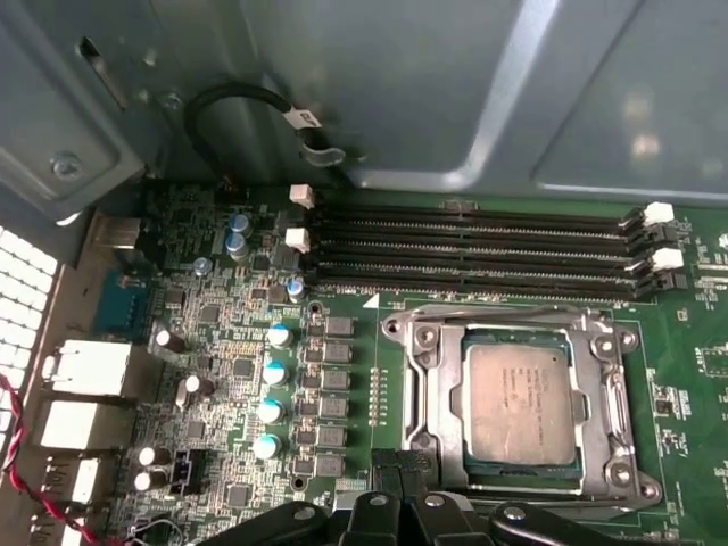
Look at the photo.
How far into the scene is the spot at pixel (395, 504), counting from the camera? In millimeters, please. Maybe 105 mm.
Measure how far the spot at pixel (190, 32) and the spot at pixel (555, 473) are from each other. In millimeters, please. ~188 mm
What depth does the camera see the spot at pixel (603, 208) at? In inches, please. About 7.9 in from the camera.
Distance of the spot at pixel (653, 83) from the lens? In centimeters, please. Around 13.9 cm.
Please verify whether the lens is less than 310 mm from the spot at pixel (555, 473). yep
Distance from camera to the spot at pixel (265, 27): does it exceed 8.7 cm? yep
